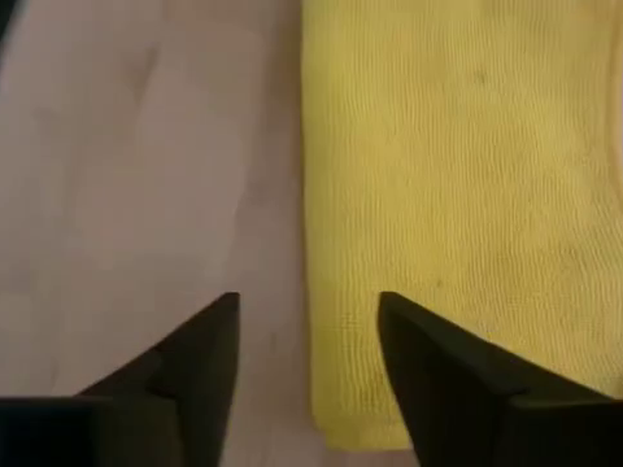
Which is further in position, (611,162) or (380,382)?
(611,162)

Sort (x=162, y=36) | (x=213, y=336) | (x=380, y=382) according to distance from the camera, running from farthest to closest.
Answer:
1. (x=162, y=36)
2. (x=380, y=382)
3. (x=213, y=336)

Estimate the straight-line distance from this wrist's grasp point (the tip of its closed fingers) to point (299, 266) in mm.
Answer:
58

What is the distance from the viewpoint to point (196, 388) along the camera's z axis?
0.211 ft

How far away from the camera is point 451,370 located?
0.074 m

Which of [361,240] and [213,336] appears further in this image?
[361,240]

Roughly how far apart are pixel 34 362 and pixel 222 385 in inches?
3.76

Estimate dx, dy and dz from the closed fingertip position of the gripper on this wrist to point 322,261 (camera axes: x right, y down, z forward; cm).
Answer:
(0.2, -0.9, 4.7)

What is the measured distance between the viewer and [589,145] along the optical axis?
0.661 ft

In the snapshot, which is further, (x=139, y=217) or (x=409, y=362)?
(x=139, y=217)

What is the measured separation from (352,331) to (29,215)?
125 mm

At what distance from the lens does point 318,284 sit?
0.156 metres

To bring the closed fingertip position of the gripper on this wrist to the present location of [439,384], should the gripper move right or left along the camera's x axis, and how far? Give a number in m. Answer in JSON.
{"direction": "right", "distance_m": 0.021}

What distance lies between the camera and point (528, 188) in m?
0.193

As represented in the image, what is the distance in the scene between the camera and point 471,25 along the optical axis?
8.10 inches

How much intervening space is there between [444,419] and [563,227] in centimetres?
14.7

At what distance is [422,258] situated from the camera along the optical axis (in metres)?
0.164

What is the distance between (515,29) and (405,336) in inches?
7.42

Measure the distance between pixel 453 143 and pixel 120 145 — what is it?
5.51 inches

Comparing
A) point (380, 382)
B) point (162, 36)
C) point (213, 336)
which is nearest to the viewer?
point (213, 336)

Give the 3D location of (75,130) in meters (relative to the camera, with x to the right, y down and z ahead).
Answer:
(-0.093, -0.041, 0.158)

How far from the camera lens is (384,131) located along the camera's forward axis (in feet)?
0.577

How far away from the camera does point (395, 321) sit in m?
0.096

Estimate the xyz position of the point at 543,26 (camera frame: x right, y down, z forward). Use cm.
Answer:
(11.3, -10.2, 21.5)

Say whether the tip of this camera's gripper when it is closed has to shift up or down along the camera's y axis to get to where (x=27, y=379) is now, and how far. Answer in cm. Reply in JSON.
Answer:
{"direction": "down", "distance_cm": 3.1}

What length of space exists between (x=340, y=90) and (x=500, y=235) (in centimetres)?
9.0

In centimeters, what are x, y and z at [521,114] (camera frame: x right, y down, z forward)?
(9.5, -5.4, 19.9)
